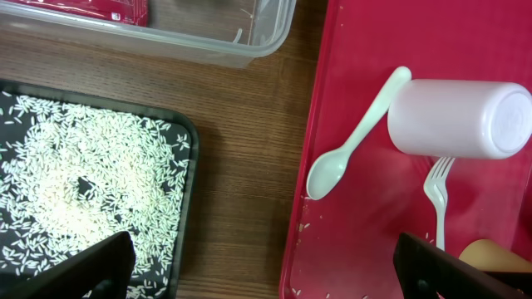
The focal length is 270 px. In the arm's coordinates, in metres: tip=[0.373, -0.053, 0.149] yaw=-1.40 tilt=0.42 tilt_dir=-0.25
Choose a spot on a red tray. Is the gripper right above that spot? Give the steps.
Red tray: pixel (455, 38)
Where the gripper would land: (235, 174)
Gap right in the picture ~ 0.229 m
Gap up in the picture ~ 0.139 m
Picture right, in the arm's axes = (cos(yaw), sin(yaw)) = (cos(-1.40), sin(-1.40)) = (0.170, -0.985)
Picture up, in the arm's axes = (-sin(yaw), cos(yaw)) = (0.985, 0.170)
Move = gap right * picture right + gap up * picture up = 0.229 * (0.170, -0.985) + 0.139 * (0.985, 0.170) = (0.176, -0.202) m
New position = tip + move = (0.373, -0.053) + (0.176, -0.202) = (0.549, -0.255) m
Distance to move = sqrt(0.176**2 + (-0.202)**2) = 0.268 m
Lined up (within 0.02 m)? 0.268 >= 0.02, so no
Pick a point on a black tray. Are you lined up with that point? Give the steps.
Black tray: pixel (13, 87)
Where the gripper would land: (235, 174)
Gap right in the picture ~ -0.174 m
Gap up in the picture ~ 0.074 m
Picture right, in the arm's axes = (cos(yaw), sin(yaw)) = (cos(-1.40), sin(-1.40)) = (0.170, -0.985)
Picture up, in the arm's axes = (-sin(yaw), cos(yaw)) = (0.985, 0.170)
Move = gap right * picture right + gap up * picture up = -0.174 * (0.170, -0.985) + 0.074 * (0.985, 0.170) = (0.043, 0.184) m
New position = tip + move = (0.373, -0.053) + (0.043, 0.184) = (0.416, 0.131) m
Distance to move = sqrt(0.043**2 + 0.184**2) = 0.189 m
Lined up (within 0.02 m)? 0.189 >= 0.02, so no
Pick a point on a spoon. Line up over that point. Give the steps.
Spoon: pixel (327, 169)
Where the gripper would land: (235, 174)
Gap right in the picture ~ 0.088 m
Gap up in the picture ~ 0.004 m
Picture right, in the arm's axes = (cos(yaw), sin(yaw)) = (cos(-1.40), sin(-1.40)) = (0.170, -0.985)
Picture up, in the arm's axes = (-sin(yaw), cos(yaw)) = (0.985, 0.170)
Move = gap right * picture right + gap up * picture up = 0.088 * (0.170, -0.985) + 0.004 * (0.985, 0.170) = (0.019, -0.086) m
New position = tip + move = (0.373, -0.053) + (0.019, -0.086) = (0.392, -0.139) m
Distance to move = sqrt(0.019**2 + (-0.086)**2) = 0.088 m
Lined up already (within 0.02 m)? 0.088 >= 0.02, so no
